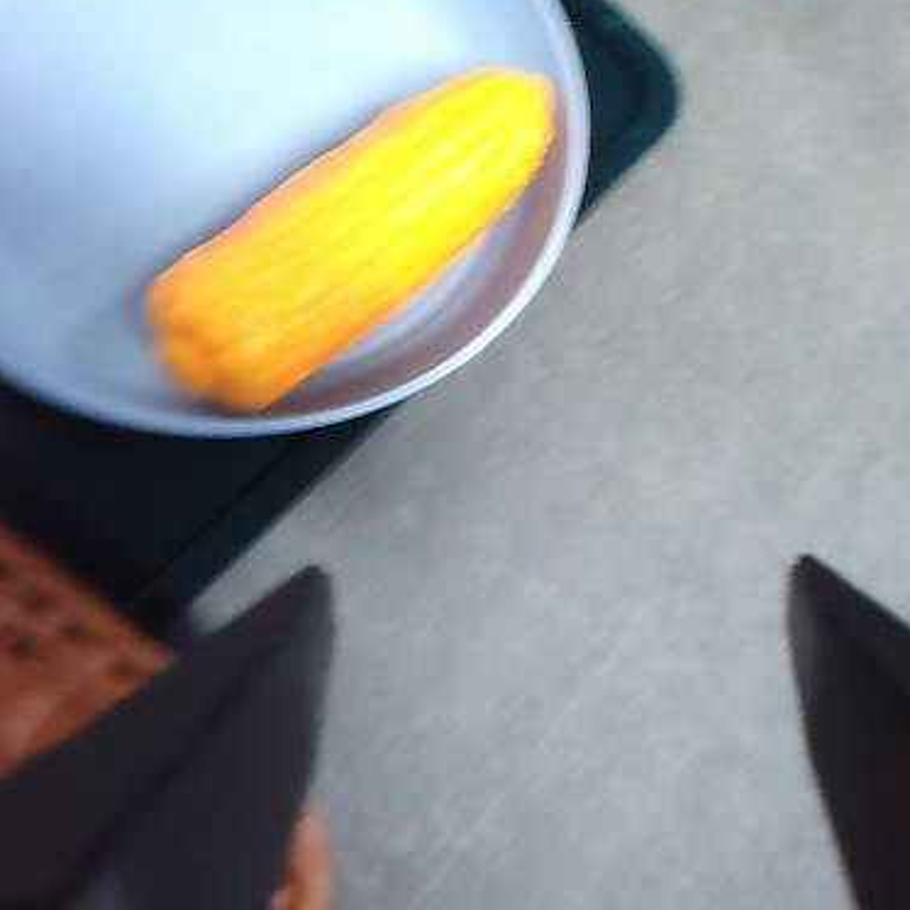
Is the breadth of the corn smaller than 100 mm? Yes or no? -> Yes.
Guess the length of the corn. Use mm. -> 136 mm.
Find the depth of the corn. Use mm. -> 293 mm.
